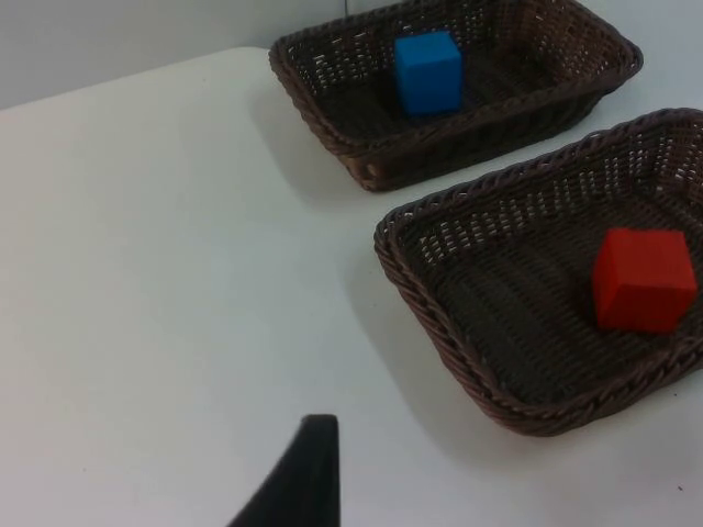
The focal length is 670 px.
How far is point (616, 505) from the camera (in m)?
0.40
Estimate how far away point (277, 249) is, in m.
0.54
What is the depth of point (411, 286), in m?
0.43
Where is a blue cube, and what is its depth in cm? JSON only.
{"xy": [426, 71], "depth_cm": 58.4}
